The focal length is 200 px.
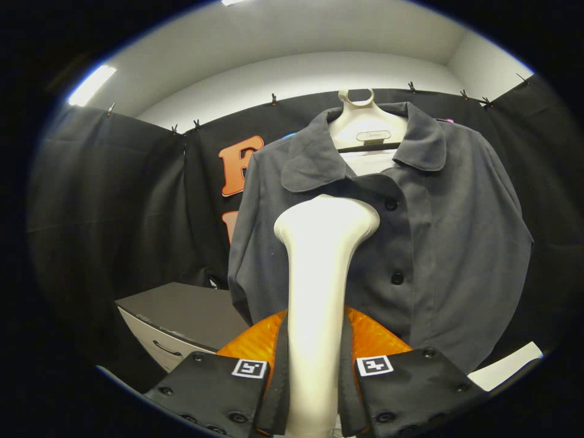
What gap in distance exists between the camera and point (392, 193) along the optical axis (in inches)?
7.17

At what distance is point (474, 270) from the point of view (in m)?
0.15

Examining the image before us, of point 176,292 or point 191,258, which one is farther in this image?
point 191,258

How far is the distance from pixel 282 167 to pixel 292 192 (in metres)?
0.05

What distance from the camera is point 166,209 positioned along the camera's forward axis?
0.99m

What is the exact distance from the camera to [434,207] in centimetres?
17.5

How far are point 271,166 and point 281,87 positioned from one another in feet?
4.07

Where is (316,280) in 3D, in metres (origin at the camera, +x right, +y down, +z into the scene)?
(0.014, 0.043, 0.115)

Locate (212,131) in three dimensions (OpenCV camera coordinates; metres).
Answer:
(-0.556, -0.672, 1.113)

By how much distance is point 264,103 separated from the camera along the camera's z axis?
102.9cm

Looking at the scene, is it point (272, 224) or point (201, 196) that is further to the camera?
point (201, 196)

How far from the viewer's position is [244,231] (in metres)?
0.24

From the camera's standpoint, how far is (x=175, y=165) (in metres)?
1.06

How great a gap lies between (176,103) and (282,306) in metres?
2.21

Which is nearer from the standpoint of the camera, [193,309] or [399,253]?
[399,253]

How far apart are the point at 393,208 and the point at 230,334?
38.6cm

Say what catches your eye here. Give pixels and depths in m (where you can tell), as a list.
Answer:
- hanger [366,125]
- shirt [442,243]: 0.167 m
- table [180,316]: 0.370 m

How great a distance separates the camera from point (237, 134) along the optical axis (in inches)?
41.79
